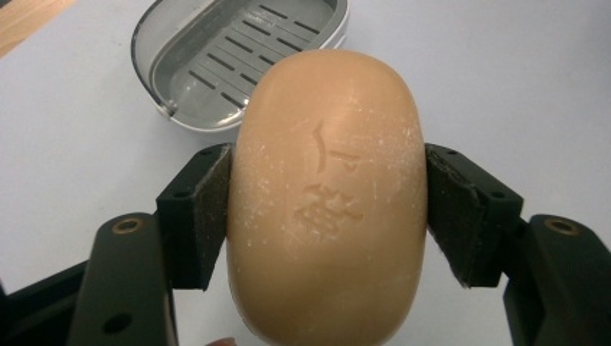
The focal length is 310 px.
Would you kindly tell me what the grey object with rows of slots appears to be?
It appears to be a soap dish.
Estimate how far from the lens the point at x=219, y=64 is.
19.0 centimetres
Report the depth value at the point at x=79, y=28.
23.2 centimetres
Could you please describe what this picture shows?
A robotic gripper with dark jaws is holding a tan, rounded bar with characters pressed into it, above a pale surface where a grey slotted tray with a clear rim sits.
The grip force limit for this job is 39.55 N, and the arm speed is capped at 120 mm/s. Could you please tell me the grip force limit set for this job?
39.55 N
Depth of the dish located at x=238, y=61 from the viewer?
18.9 centimetres
